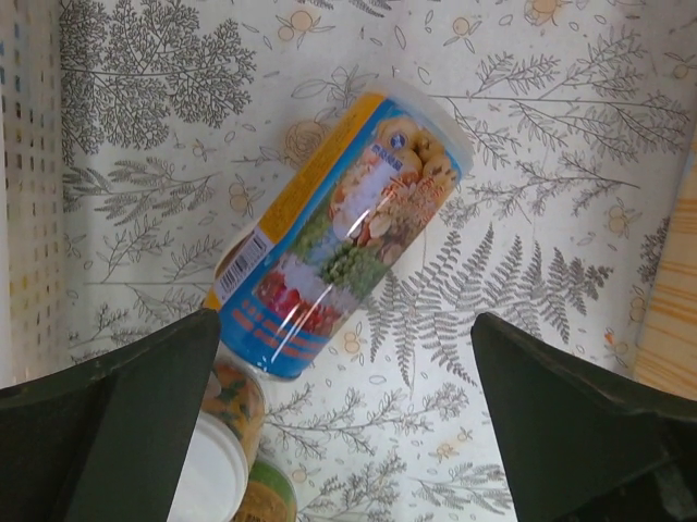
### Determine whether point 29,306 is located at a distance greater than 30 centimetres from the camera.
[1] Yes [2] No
2

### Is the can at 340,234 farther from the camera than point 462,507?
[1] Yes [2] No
2

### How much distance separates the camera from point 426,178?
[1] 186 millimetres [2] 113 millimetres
1

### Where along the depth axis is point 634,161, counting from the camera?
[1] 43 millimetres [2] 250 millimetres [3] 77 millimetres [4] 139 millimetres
2

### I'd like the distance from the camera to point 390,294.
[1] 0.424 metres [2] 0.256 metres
2

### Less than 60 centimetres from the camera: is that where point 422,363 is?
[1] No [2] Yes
2

